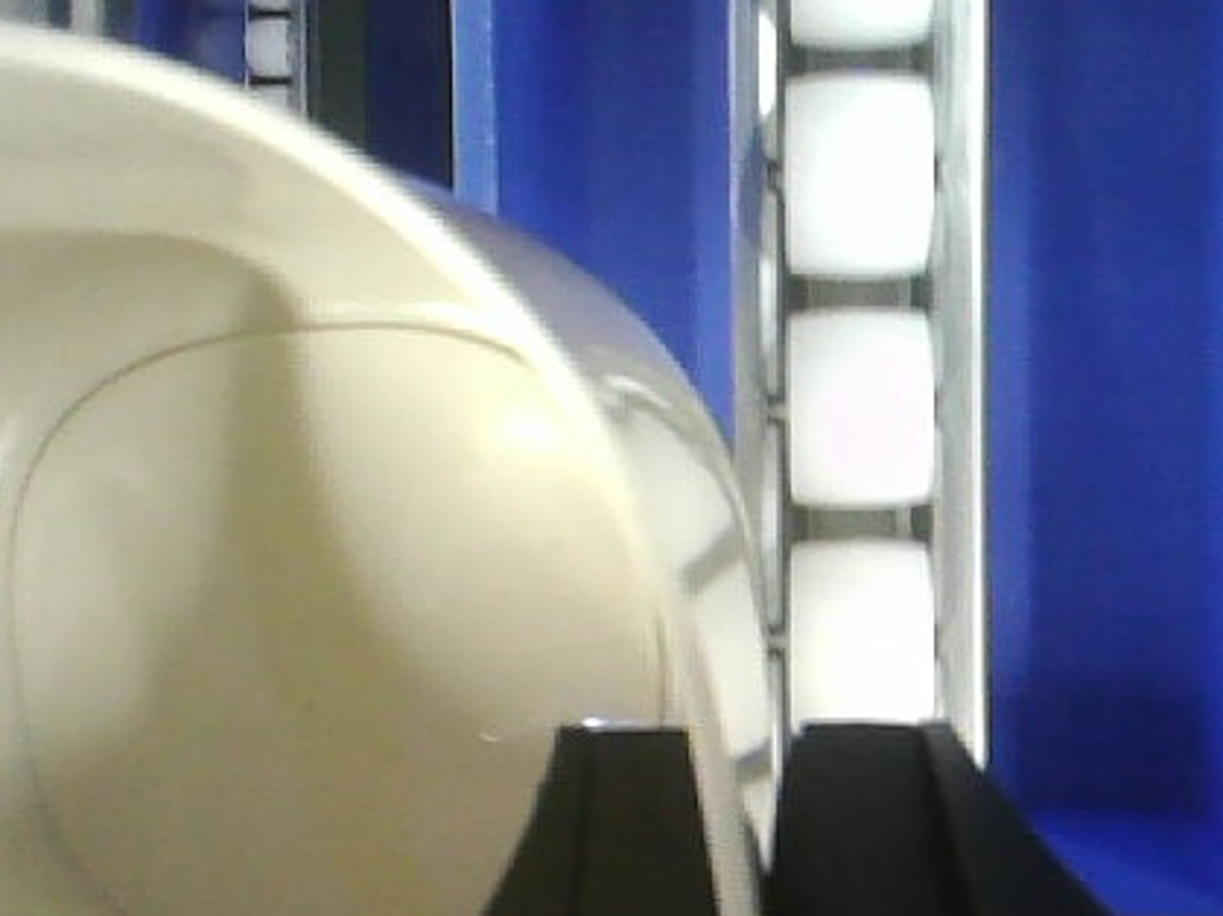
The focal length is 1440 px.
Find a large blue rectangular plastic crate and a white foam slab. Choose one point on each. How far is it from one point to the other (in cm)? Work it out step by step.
Large blue rectangular plastic crate: at (1171, 447), depth ≈ 70.8 cm
White foam slab: at (859, 126), depth ≈ 22.0 cm
Offset in the image plane ≈ 19.7 cm
Depth offset = 70.8 - 22.0 = 48.8 cm
Straight-line distance = √(offset in the image plane² + depth offset²) = √(19.7² + 48.8²) = 52.6 cm
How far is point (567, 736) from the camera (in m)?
0.113
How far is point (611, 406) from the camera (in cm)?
11.0
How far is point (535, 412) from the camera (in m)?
0.174
